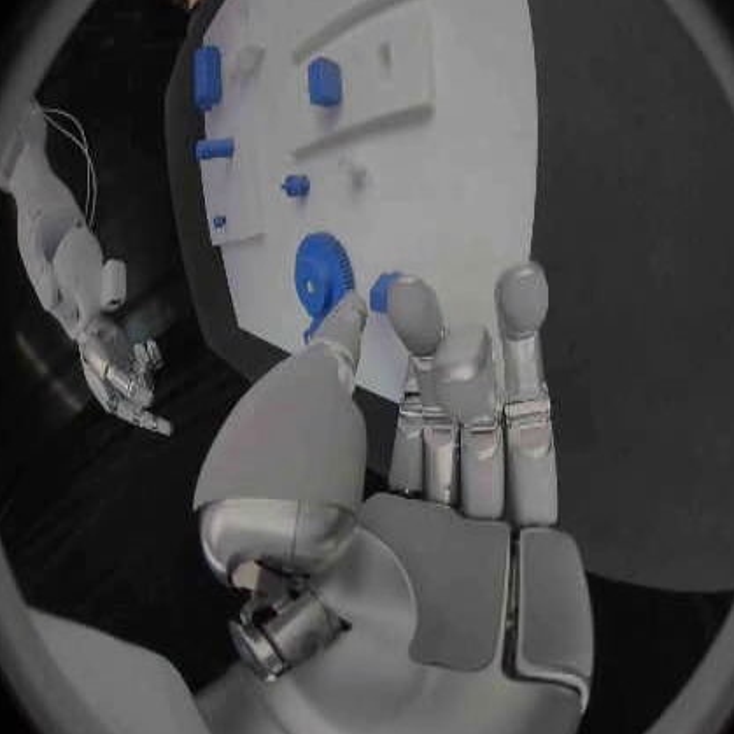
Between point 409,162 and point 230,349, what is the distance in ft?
1.502

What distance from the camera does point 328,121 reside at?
4.78 inches

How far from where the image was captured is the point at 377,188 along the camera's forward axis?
0.131m

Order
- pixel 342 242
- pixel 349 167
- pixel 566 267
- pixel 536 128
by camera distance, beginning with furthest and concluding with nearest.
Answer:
1. pixel 342 242
2. pixel 349 167
3. pixel 566 267
4. pixel 536 128

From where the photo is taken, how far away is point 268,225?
0.684 feet

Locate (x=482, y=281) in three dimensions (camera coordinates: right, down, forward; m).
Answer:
(0.063, -0.038, 0.117)

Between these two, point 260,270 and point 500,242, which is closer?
point 500,242

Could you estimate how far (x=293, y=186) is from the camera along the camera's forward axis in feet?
0.499

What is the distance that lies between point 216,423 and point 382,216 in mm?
963

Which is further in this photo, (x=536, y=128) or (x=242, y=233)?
(x=242, y=233)

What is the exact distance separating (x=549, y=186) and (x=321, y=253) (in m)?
0.146

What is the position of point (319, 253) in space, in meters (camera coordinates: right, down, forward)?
(-0.035, -0.066, 0.162)

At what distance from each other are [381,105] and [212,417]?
102.9cm

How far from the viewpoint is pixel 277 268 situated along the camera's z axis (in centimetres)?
22.7

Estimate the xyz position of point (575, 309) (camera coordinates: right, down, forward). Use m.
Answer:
(0.109, -0.024, 0.092)

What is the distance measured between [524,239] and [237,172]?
0.258 meters

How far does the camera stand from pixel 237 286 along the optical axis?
0.308 metres

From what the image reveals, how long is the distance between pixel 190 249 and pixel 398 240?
1.758 feet

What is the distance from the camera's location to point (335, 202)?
0.153 meters

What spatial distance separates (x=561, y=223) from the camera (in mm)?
83

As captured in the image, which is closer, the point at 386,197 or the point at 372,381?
the point at 386,197

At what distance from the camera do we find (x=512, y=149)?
0.080 metres

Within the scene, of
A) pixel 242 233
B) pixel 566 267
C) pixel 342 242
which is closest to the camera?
pixel 566 267
